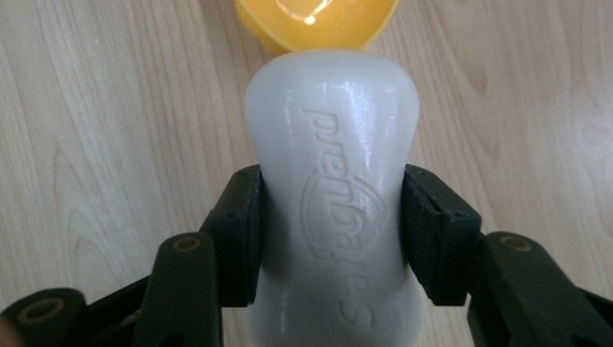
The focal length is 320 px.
Prompt: Is the separation between the yellow bowl at (318,21) and the camera under 29 centimetres? (Y/N)
Response: Y

Prompt: Estimate depth: the white plastic bottle at (332,196).
Response: The depth is 8.4 centimetres.

Prompt: What is the distance between the camera and pixel (305,189)?
Response: Close to 8.5 centimetres.

Prompt: What's the distance from my viewpoint to pixel (509,221)?
Response: Roughly 17.1 centimetres.

Prompt: Can you tell how far pixel (49,135) is from the camera?
Response: Maybe 15.7 centimetres.

